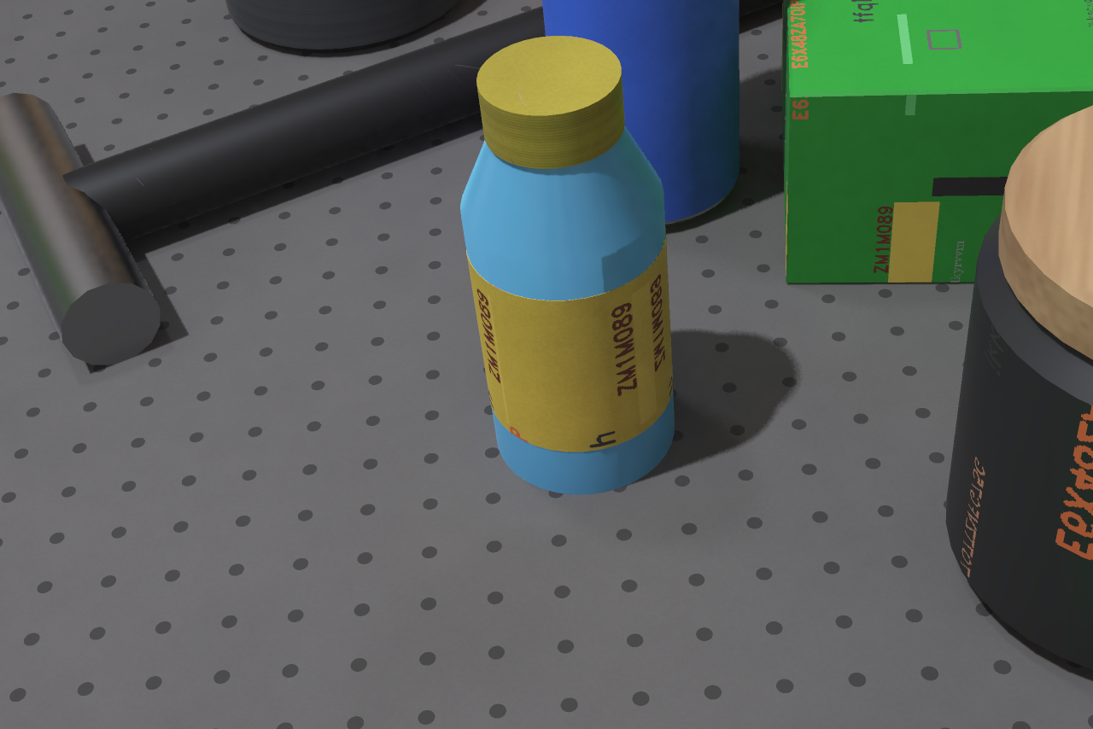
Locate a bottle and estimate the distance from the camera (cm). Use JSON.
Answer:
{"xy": [569, 271], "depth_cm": 32.6}

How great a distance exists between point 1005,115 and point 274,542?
0.206m

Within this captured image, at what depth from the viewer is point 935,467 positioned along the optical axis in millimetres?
370

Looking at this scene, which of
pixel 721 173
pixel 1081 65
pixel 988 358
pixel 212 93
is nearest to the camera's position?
pixel 988 358

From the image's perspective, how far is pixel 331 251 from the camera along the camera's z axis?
0.452 m

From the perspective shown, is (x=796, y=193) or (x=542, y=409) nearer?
(x=542, y=409)

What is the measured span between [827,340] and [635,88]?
0.083 m

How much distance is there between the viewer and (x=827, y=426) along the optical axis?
1.257 ft

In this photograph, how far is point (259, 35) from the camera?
0.535 metres

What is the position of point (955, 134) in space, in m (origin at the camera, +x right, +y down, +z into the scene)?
(0.101, -0.057, 0.385)

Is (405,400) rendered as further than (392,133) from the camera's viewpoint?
No

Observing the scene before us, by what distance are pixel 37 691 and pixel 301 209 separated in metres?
0.176

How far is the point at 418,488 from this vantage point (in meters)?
0.380

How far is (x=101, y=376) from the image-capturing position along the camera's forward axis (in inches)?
16.58

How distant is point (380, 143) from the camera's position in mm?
477

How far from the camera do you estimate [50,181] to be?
1.459ft

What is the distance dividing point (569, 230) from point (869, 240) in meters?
0.119

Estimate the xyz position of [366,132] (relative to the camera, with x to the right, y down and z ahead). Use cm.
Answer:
(-5.5, -7.0, 47.1)
